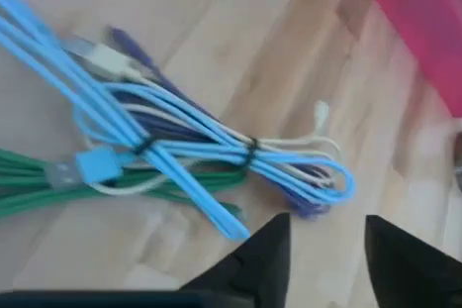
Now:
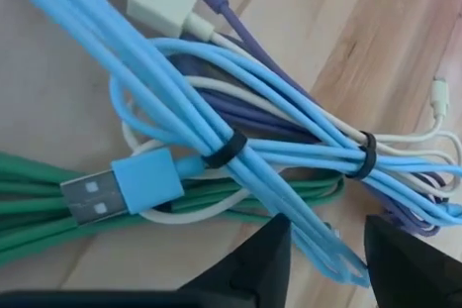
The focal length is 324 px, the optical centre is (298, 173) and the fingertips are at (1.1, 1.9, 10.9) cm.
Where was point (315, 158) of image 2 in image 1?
[210, 153]
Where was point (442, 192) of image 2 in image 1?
[318, 179]
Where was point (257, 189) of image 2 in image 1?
[167, 172]
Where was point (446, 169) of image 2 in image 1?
[320, 162]
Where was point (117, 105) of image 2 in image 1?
[78, 122]
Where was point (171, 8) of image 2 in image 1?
[112, 64]
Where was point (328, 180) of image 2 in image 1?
[233, 172]
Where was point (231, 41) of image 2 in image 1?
[154, 82]
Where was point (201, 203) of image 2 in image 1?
[134, 183]
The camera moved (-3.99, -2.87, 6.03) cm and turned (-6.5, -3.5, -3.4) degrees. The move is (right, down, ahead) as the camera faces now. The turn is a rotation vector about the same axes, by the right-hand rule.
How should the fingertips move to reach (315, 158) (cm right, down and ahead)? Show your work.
In image 1: (210, 153)
Lens distortion: small
With the camera's turn undone = (210, 153) rotated by (6.5, 3.5, 3.4) degrees = (232, 112)
Disparity in x = 232 − 315 = -83 px
Pixels from centre = 232 − 298 = -66 px
Depth = (focal length × move right − pixels from centre × move ahead) ÷ disparity = (324 × (-3.99) − (-66) × 6.03) ÷ (-83) = (-1292.76 − (-397.98)) ÷ (-83) = -894.78 ÷ (-83) = 10.8 cm
Right of the camera = (x − centre x) × depth ÷ focal length = (315 − 298) × 10.8 ÷ 324 = 0.6 cm
Down from the camera = (y − centre y) × depth ÷ focal length = (158 − 173) × 10.8 ÷ 324 = -0.5 cm
From the fingertips = (right, down, depth) − fingertips = (0.6, -0.5, 10.8) − (1.1, 1.9, 10.9) = (-0.5, -2.4, -0.1) cm
Between the fingers? no
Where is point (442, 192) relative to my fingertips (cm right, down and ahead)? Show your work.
In image 1: (318, 179)
Lens distortion: small
With the camera's turn undone = (318, 179) rotated by (6.5, 3.5, 3.4) degrees = (339, 144)
Disparity in x = 339 − 442 = -103 px
Pixels from centre = 339 − 298 = 41 px
Depth = (focal length × move right − pixels from centre × move ahead) ÷ disparity = (324 × (-3.99) − 41 × 6.03) ÷ (-103) = (-1292.76 − 247.23) ÷ (-103) = -1539.99 ÷ (-103) = 15.0 cm
Right of the camera = (x − centre x) × depth ÷ focal length = (442 − 298) × 15.0 ÷ 324 = 6.7 cm
Down from the camera = (y − centre y) × depth ÷ focal length = (192 − 173) × 15.0 ÷ 324 = 0.9 cm
From the fingertips = (right, down, depth) − fingertips = (6.7, 0.9, 15.0) − (1.1, 1.9, 10.9) = (5.6, -1.0, 4.1) cm
Between the fingers? no
